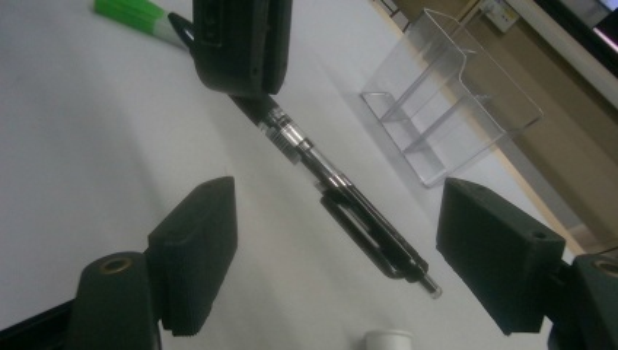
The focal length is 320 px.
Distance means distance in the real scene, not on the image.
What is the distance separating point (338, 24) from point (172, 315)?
0.43m

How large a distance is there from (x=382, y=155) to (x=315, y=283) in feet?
0.50

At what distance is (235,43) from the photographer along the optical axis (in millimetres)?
101

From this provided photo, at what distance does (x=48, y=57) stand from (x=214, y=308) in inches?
7.03

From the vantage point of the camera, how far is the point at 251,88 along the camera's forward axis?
4.25 inches

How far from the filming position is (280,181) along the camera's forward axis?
0.22 meters

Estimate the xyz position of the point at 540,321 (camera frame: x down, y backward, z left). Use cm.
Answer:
(3.2, -7.0, -5.1)

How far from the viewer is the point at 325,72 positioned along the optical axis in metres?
0.34

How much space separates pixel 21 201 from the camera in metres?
0.14

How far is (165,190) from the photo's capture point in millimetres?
178

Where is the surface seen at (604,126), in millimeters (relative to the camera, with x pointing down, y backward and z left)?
(-187, -1210, -1136)

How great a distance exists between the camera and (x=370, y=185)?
0.879 feet

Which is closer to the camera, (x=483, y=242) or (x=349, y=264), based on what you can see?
(x=483, y=242)

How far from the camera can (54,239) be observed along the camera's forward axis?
14.0cm

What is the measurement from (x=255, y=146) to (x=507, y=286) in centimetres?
18.5

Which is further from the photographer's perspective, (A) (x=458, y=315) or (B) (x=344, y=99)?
(B) (x=344, y=99)

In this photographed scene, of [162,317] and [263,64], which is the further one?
[263,64]
